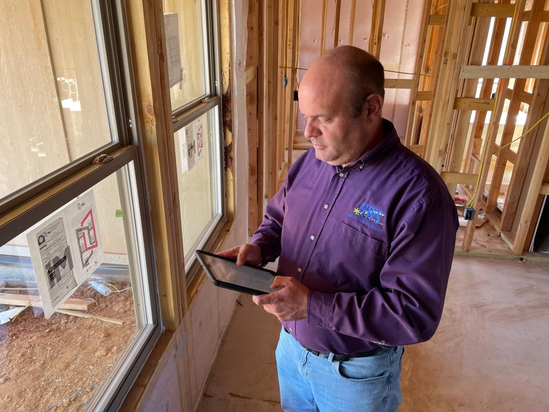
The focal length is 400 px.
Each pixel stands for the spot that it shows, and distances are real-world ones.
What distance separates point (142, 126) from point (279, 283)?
0.65m

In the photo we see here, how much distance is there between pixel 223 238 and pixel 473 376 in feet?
5.35

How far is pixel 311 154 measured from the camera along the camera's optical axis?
140 cm

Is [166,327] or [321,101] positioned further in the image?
[166,327]

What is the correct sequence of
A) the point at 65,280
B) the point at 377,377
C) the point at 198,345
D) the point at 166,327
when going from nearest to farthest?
the point at 65,280
the point at 377,377
the point at 166,327
the point at 198,345

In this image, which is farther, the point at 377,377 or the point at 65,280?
the point at 377,377

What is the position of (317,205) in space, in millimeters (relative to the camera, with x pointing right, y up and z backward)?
(134, 3, -1254)

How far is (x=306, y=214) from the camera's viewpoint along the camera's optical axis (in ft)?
4.20

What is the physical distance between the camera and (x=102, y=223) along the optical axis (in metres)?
1.28

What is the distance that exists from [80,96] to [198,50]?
3.56 feet

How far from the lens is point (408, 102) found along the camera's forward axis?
6598 millimetres

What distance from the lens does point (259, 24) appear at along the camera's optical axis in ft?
9.32

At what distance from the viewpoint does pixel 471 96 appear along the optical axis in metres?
3.65

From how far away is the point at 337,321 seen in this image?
1.09m

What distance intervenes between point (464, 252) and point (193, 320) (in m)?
2.66

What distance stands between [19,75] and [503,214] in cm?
405

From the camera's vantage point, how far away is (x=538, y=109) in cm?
337

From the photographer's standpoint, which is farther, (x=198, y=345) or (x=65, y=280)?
(x=198, y=345)

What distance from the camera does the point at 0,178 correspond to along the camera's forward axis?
849 mm

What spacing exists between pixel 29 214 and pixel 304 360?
3.07 feet

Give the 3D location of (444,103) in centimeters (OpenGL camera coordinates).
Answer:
(128, 78, -305)

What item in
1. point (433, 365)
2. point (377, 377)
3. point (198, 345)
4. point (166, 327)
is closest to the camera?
point (377, 377)

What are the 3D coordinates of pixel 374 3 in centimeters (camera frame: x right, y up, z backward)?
(103, 207, -414)
